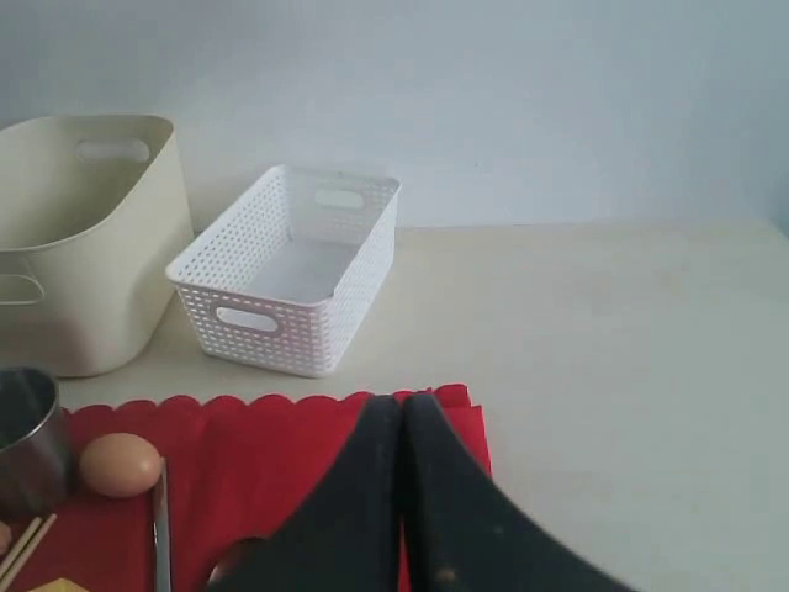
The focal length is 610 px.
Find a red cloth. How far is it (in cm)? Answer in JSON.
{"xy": [244, 463], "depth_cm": 44.6}
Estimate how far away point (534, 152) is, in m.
0.646
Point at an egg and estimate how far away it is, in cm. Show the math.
Position in the image: (118, 463)
Edge pixels: (120, 433), (120, 497)
Size in the image = 497 − 433 = 64 px
Physical size ≈ 4.2 cm
Distance = focal length × physical size / size in the image = 610 × 4.2 / 64 = 40.0 cm
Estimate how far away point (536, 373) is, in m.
0.517
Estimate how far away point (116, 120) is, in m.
0.625
